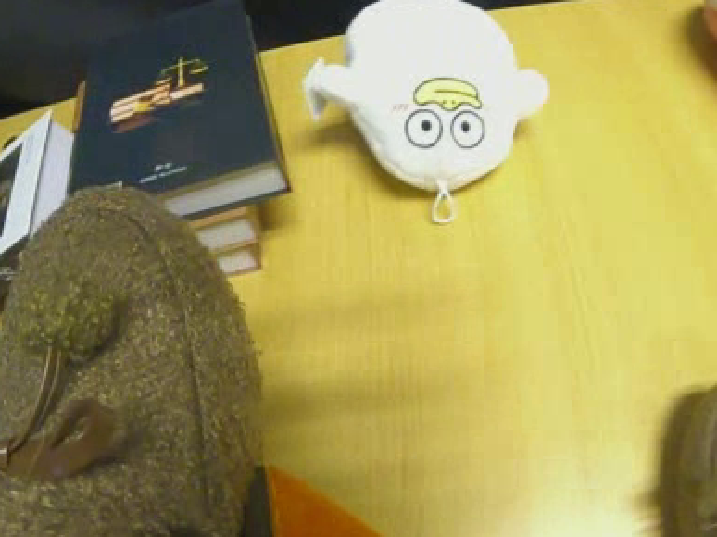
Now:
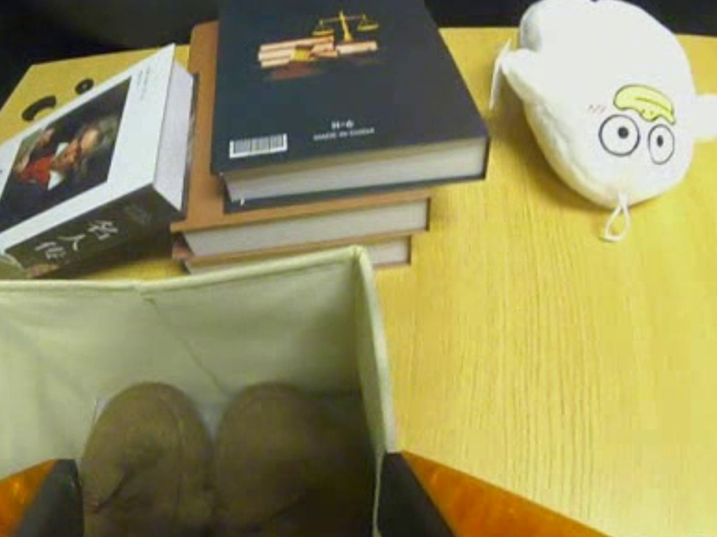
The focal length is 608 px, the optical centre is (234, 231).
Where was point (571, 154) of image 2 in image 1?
[384, 152]
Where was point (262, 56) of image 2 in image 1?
[113, 112]
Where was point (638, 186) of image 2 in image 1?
[453, 171]
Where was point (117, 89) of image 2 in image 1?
[14, 153]
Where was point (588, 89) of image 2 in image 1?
[392, 91]
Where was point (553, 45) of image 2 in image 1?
[366, 55]
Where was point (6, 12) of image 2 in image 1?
out of view
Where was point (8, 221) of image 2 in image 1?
out of view
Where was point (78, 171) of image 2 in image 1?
out of view
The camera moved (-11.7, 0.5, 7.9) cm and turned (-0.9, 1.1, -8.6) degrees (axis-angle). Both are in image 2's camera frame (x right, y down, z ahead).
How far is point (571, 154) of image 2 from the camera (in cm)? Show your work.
Match in image 1: (384, 152)
Lens distortion: too large to triangulate
Estimated depth ~ 38.4 cm
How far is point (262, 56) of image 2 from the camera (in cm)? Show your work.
Match in image 1: (113, 112)
Lens distortion: too large to triangulate
Estimated depth ~ 43.7 cm
